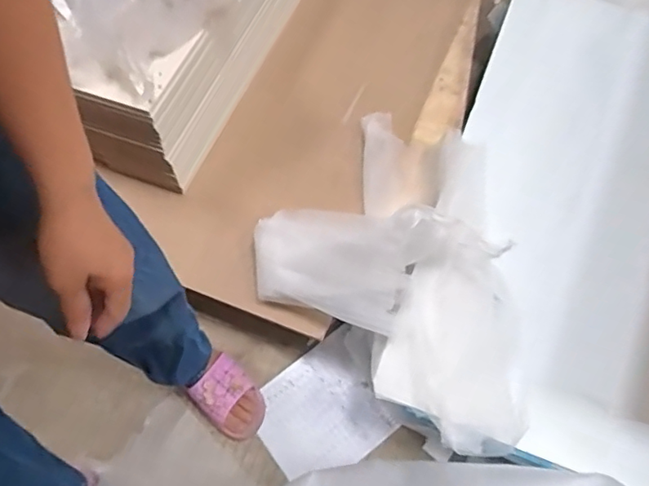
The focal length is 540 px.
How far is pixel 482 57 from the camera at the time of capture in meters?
1.366

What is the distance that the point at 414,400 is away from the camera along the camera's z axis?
0.833 meters

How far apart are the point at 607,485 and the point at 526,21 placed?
40.68 inches

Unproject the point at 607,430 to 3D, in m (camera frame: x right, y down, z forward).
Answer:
(0.419, 0.277, 0.806)

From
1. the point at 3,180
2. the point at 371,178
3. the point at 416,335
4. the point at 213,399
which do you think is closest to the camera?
the point at 3,180

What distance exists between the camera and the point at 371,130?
1125 mm

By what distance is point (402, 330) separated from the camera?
86.8 cm

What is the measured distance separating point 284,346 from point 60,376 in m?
0.425

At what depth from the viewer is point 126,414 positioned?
1022 mm

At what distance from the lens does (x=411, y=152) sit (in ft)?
3.627

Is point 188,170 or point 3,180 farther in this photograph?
point 188,170

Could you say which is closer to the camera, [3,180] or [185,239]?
[3,180]

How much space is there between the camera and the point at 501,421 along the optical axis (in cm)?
82.2

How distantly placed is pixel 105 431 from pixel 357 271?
0.562m

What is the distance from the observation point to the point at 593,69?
127.4cm

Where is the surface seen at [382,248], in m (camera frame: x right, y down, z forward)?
(0.090, 0.008, 0.849)

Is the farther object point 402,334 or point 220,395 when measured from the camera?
point 220,395

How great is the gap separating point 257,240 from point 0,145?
0.513m

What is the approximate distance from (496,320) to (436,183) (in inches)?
12.14

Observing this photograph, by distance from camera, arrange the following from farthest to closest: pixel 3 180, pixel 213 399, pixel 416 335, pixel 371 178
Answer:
pixel 371 178 > pixel 213 399 > pixel 416 335 > pixel 3 180

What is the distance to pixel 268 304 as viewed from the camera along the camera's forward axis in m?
0.962

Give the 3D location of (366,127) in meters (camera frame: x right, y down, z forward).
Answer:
(0.088, -0.240, 1.130)

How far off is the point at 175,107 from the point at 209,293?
1.106ft
